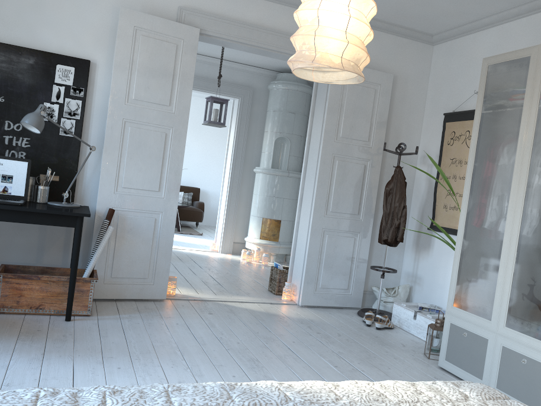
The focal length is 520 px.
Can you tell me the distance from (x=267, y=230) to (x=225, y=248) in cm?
78

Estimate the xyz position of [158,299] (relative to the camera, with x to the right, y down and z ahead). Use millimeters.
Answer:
(-963, 837, 4552)

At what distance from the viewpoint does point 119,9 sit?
414 cm

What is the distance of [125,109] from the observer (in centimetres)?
422

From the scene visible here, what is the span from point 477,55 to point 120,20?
10.2 feet

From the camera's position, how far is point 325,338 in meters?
4.04

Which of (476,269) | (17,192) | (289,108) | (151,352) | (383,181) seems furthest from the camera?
(289,108)

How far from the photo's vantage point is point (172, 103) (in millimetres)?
4411

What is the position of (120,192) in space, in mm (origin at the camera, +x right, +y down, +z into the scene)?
(-1213, -84, 4268)

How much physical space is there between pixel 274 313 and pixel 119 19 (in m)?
2.75

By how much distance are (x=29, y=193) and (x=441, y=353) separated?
127 inches

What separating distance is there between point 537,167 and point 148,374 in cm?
432

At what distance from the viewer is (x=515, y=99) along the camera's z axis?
583cm

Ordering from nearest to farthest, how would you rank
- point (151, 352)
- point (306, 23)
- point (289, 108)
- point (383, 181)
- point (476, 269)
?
point (306, 23) → point (151, 352) → point (383, 181) → point (476, 269) → point (289, 108)

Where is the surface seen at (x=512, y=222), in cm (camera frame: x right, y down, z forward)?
(148, 12, 319)

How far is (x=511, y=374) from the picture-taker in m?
3.07

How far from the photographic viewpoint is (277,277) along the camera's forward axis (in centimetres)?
539

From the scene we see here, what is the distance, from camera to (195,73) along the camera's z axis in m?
7.57

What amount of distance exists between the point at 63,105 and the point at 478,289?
447 cm

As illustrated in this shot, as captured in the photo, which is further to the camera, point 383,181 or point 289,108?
point 289,108

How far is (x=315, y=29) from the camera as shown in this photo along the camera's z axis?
6.61 feet

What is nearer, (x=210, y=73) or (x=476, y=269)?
(x=476, y=269)

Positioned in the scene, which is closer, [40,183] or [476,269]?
[40,183]
